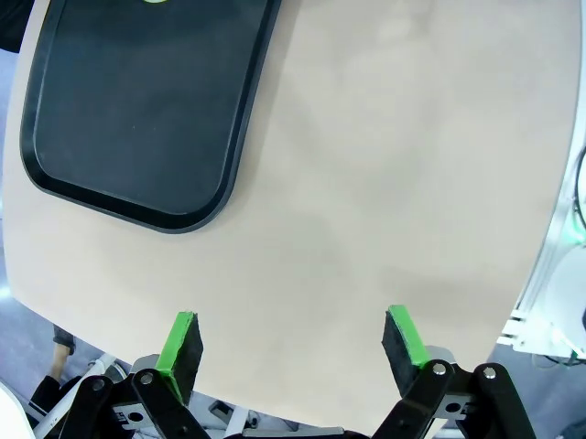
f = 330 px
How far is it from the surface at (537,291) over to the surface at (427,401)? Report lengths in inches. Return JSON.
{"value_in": 17.1}
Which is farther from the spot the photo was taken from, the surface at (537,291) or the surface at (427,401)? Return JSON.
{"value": "surface at (537,291)"}
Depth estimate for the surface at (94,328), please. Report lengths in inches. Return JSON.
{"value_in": 13.0}
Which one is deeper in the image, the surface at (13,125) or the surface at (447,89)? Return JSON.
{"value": "surface at (13,125)"}
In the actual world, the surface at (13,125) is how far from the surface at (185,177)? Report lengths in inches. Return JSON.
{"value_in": 10.3}
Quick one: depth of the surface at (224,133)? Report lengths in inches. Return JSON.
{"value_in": 10.1}
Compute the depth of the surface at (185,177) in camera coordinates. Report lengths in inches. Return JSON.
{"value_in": 10.6}
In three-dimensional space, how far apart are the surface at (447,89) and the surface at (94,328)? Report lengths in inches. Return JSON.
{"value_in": 17.2}
